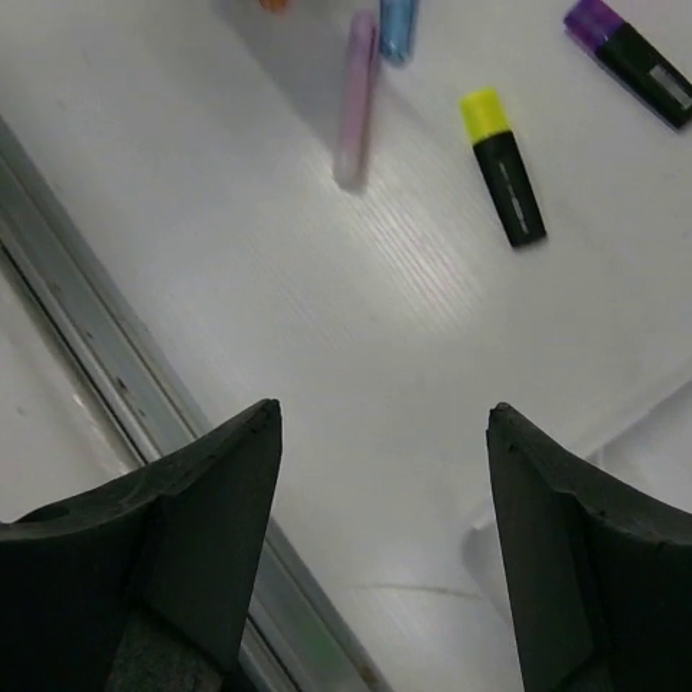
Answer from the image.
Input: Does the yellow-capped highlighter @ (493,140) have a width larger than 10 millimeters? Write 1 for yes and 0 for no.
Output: 1
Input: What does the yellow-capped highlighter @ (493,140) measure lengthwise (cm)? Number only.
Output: 10.4
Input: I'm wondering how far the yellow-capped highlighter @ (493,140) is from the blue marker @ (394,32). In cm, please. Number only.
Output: 10.8
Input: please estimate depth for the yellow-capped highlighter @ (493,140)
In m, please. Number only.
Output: 0.361
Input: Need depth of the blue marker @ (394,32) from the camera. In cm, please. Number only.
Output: 38.5
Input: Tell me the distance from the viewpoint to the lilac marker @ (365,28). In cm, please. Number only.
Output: 38.1
